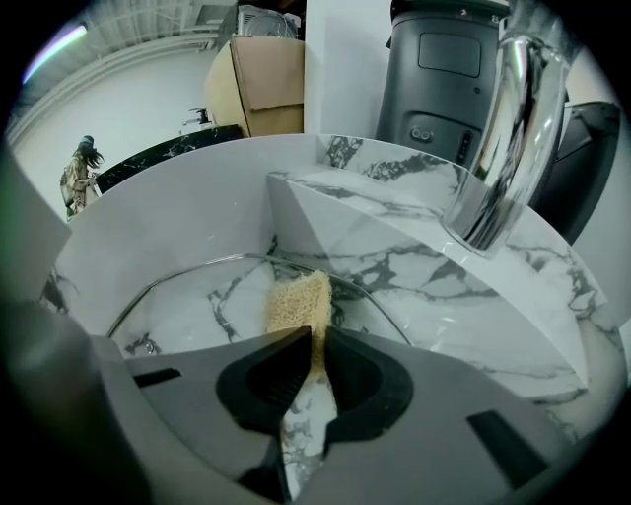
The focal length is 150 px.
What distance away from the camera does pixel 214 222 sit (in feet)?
0.462

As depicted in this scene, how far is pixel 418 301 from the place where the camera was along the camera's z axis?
0.090 metres

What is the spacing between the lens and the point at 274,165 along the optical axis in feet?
0.507

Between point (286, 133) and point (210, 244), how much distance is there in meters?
0.526

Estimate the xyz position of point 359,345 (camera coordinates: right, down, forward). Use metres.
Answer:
(0.023, 0.051, 0.074)

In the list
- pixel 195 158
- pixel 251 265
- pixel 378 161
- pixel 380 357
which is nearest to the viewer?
pixel 380 357

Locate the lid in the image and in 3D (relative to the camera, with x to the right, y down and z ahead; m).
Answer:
(187, 295), at (-0.169, 0.054, 0.154)

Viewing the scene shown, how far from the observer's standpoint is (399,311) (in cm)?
10.8

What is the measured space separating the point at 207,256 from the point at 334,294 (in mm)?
158

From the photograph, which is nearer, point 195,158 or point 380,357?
point 380,357

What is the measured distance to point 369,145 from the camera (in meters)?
0.132

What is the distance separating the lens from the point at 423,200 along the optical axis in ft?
0.368

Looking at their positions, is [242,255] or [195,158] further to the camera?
[242,255]

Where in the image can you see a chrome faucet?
[503,127]

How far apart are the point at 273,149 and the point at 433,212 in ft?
0.557

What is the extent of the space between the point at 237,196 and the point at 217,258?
8.0 cm

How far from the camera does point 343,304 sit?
16.9cm

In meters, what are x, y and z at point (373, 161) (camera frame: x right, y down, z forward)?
(0.059, -0.099, 0.139)

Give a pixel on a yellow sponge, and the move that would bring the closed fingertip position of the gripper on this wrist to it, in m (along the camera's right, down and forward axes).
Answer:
[299,302], offset (-0.008, -0.013, 0.012)

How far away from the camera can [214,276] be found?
17.5cm
